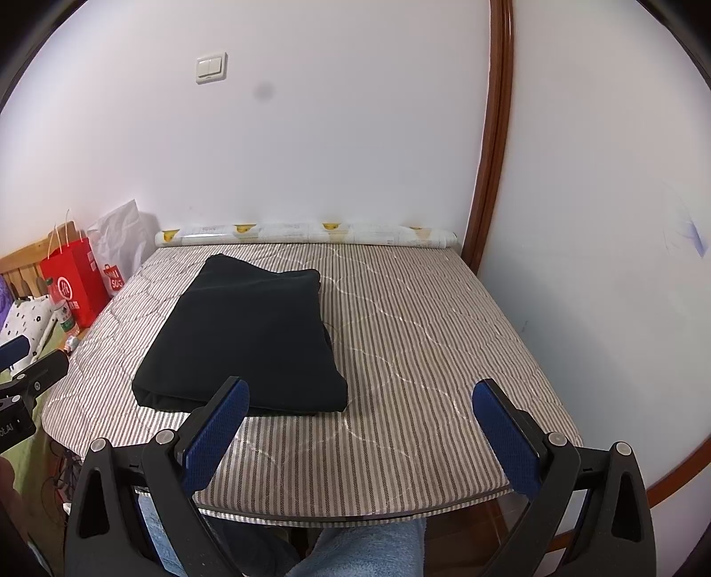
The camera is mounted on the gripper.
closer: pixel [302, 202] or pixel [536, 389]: pixel [536, 389]
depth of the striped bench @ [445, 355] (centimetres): 43.0
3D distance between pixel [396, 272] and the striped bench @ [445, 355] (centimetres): 26.0
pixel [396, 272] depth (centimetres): 63.1
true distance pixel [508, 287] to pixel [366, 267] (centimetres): 38.8
